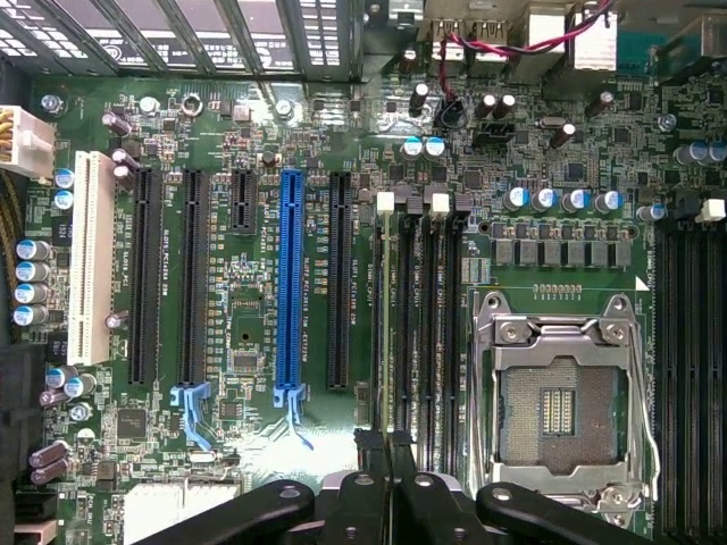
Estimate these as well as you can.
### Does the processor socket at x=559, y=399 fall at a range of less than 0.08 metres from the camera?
no

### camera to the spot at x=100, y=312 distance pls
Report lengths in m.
0.182 metres

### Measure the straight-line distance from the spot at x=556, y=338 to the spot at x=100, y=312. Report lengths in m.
0.190 metres

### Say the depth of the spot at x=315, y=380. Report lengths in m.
0.192 metres

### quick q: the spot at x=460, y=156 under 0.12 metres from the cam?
no

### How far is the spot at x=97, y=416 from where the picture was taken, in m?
0.189 metres

